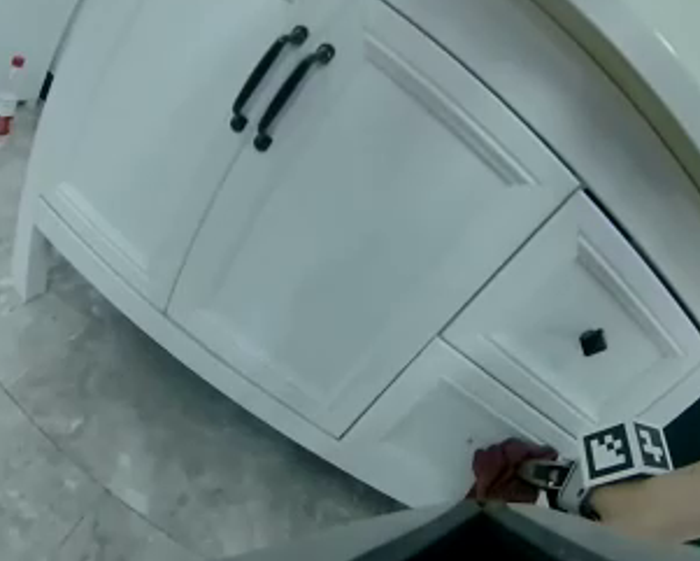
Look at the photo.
Operator: The spot at x=394, y=371 and the spot at x=617, y=80: which is further from the camera? Reply in plain English.
Robot: Measured from the camera, the farther of the spot at x=394, y=371 and the spot at x=617, y=80 is the spot at x=394, y=371.
Operator: Compute the depth of the cloth located at x=508, y=471 in camera coordinates. Reply in plain English.
Robot: The picture puts the cloth located at x=508, y=471 at a depth of 0.381 metres.
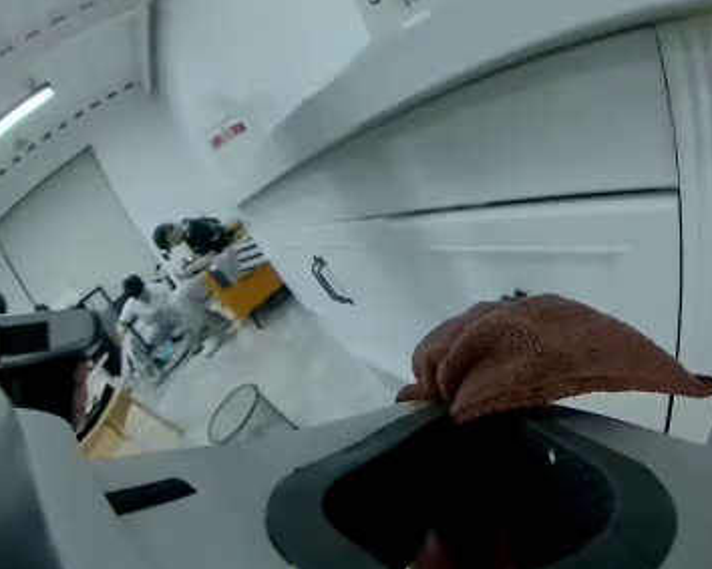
Operator: The spot at x=594, y=89 and the cloth located at x=536, y=356: which is further from the camera? Reply in plain English.
Robot: Measured from the camera, the farther of the spot at x=594, y=89 and the cloth located at x=536, y=356 is the spot at x=594, y=89.
Operator: Compute the depth of the spot at x=590, y=113 in camera coordinates. Reply in plain English.
Robot: The picture puts the spot at x=590, y=113 at a depth of 0.116 metres.
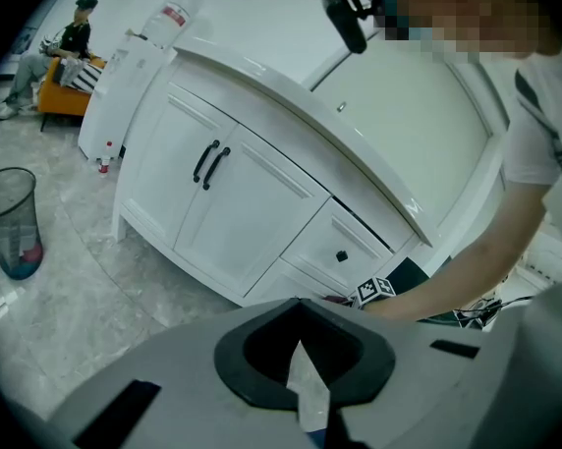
Operator: The spot at x=230, y=109 and the spot at x=381, y=140: which is further from the camera? Reply in plain English.
Robot: Measured from the camera, the farther of the spot at x=230, y=109 and the spot at x=381, y=140 is the spot at x=381, y=140.
Operator: Compute the depth of the spot at x=263, y=242 in camera coordinates. Reply in plain English.
Robot: The picture puts the spot at x=263, y=242 at a depth of 0.409 metres.
